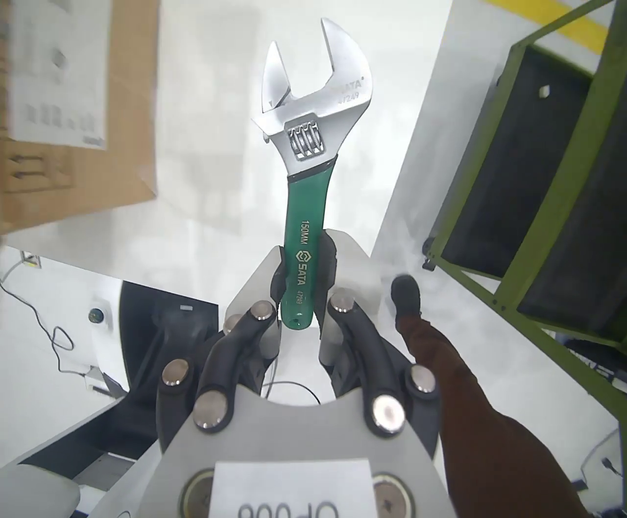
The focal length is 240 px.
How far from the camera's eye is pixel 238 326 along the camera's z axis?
0.262ft

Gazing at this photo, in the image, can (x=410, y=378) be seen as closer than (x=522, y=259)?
Yes

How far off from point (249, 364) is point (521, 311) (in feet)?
2.000

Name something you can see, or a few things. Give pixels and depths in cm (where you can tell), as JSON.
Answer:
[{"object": "green metal rack", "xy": [539, 196]}, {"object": "steel-headed adjustable wrench", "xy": [313, 142], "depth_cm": 10.2}]

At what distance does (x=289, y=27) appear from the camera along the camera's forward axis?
213mm

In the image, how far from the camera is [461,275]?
624 mm

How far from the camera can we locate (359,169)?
0.252 meters

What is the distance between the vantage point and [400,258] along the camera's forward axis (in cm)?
95.5

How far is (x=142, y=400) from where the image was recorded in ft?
2.019

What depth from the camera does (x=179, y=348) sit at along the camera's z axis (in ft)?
2.361

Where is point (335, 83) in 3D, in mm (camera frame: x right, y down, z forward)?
(13, -70, 95)

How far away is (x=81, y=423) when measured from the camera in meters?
0.494

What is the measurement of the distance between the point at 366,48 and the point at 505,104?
70.6 cm

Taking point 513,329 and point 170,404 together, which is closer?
point 170,404

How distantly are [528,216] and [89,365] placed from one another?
2.071 meters

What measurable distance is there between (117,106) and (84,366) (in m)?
1.600

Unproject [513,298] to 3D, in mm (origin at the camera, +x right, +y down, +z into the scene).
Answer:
(433, 99, 455)

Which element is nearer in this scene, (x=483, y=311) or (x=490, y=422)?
(x=490, y=422)
